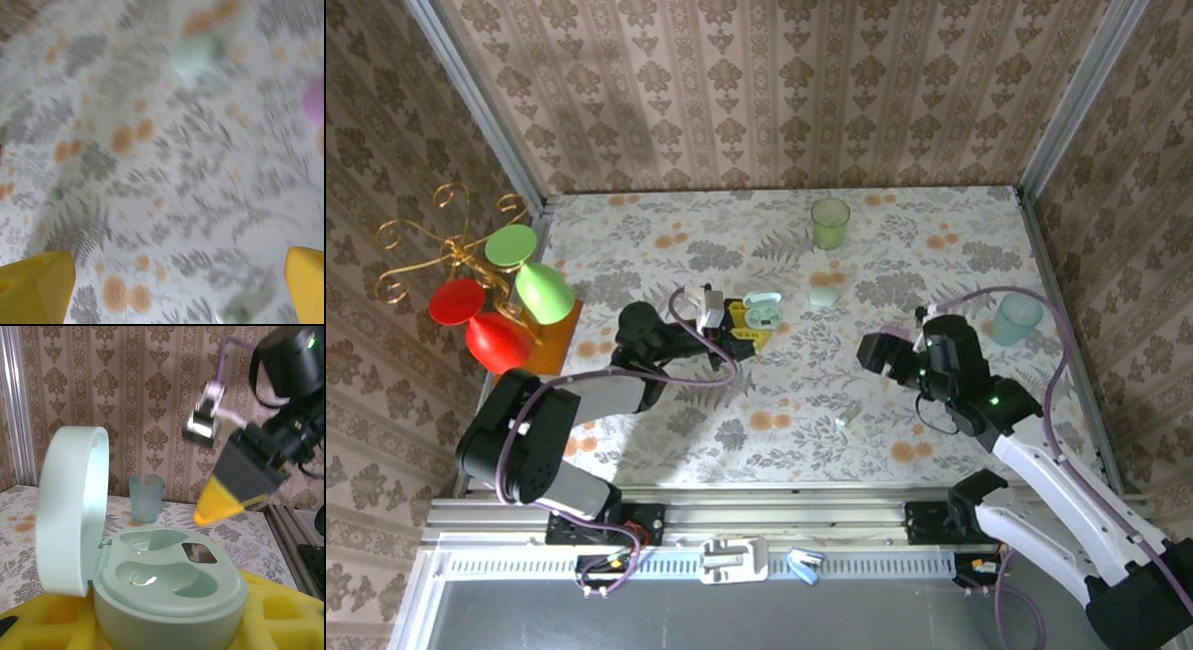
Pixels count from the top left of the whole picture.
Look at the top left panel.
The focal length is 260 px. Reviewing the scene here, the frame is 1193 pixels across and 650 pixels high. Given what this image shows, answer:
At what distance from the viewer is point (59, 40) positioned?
1.811 ft

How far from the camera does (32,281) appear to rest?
72 millimetres

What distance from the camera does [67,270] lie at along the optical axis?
0.092 metres

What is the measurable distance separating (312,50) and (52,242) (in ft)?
1.399

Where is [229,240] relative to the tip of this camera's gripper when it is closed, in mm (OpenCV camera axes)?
(57, 38, 151)

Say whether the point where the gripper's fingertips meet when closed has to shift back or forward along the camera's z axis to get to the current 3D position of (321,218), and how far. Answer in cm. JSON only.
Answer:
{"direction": "forward", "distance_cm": 10.8}

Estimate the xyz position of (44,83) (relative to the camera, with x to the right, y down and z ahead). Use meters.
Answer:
(-0.239, -0.159, 0.549)

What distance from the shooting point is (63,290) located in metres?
0.089

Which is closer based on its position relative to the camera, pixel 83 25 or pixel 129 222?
pixel 129 222

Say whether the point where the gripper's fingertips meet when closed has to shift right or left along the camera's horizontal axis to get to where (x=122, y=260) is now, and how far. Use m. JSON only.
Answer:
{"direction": "left", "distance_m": 0.054}

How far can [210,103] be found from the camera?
0.289 m

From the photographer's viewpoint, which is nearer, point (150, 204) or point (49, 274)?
point (49, 274)

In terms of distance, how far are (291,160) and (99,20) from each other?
418 mm

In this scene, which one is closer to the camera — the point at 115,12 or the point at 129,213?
the point at 129,213

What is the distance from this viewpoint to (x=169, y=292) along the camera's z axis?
272 millimetres

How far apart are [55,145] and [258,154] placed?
14.17 inches

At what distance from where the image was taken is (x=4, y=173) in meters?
0.579

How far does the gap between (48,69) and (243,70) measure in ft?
1.434

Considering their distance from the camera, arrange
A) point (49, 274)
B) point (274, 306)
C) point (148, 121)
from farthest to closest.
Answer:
point (148, 121) > point (274, 306) > point (49, 274)

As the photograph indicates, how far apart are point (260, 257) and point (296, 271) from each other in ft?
0.498

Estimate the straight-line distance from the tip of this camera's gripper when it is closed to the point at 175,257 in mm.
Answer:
195

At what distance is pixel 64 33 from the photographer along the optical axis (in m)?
0.546

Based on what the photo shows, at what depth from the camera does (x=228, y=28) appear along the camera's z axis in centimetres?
29.5

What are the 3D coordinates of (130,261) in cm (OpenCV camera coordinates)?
(-3.7, 11.7, 31.3)

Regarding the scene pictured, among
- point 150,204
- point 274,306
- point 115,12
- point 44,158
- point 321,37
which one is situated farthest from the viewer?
point 44,158

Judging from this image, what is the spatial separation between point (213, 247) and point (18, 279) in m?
0.207

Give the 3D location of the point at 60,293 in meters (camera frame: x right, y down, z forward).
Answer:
(-0.033, 0.043, 0.087)
